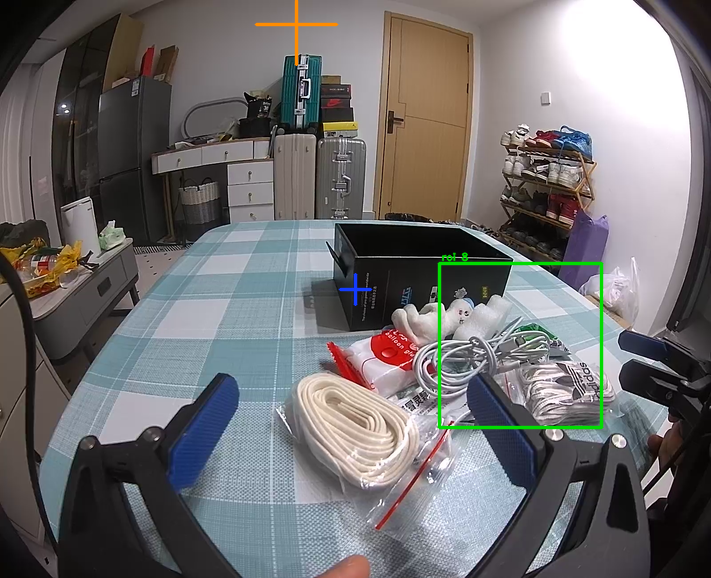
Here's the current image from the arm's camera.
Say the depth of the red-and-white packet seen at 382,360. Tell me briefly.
7.5 in from the camera.
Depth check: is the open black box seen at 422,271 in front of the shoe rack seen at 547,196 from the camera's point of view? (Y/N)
Y
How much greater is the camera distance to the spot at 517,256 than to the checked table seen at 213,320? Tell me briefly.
About 10.7 in.
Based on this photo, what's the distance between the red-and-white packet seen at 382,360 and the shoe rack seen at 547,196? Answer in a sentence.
I get 70.8 in.
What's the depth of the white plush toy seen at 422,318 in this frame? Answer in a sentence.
It's about 8.9 in away.
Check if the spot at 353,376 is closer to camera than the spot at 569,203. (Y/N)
Y
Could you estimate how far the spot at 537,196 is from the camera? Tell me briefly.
About 55.3 in.
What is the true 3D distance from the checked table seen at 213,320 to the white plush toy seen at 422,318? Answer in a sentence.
I'd say 8.0 in.
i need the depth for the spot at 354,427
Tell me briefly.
Roughly 5.4 in.
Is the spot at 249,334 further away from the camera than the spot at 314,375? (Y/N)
Y
